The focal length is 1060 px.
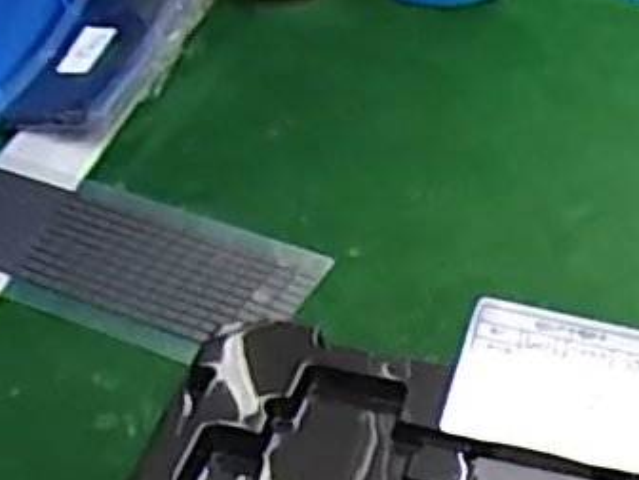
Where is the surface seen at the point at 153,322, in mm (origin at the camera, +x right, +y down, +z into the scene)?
(-57, 29, 371)

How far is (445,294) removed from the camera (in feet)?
1.260

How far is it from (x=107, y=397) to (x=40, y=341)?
0.035m

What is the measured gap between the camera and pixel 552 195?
42.8cm

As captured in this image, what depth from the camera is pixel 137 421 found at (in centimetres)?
33.6

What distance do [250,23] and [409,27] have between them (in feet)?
0.265

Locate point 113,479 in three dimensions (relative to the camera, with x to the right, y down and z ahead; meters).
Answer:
(-0.061, 0.071, 0.320)

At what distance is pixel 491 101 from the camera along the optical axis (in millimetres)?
480

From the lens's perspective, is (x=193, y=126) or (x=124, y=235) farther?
(x=193, y=126)

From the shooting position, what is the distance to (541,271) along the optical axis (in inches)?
15.54

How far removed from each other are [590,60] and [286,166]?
169mm

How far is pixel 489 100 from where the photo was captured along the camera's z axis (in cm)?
48.2

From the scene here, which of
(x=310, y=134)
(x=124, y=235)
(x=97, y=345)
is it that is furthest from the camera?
(x=310, y=134)

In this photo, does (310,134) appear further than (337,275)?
Yes

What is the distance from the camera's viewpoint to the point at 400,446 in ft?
0.992

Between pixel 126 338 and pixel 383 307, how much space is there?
0.089m

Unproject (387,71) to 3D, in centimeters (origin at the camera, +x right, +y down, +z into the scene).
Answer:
(3.2, -8.1, 50.8)

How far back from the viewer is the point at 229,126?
46.4cm

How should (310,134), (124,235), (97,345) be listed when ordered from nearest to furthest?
(97,345) → (124,235) → (310,134)

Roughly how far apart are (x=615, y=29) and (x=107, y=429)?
0.334 metres

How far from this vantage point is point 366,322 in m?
0.372

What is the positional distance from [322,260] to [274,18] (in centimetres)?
19.3

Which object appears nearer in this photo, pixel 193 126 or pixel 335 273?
pixel 335 273
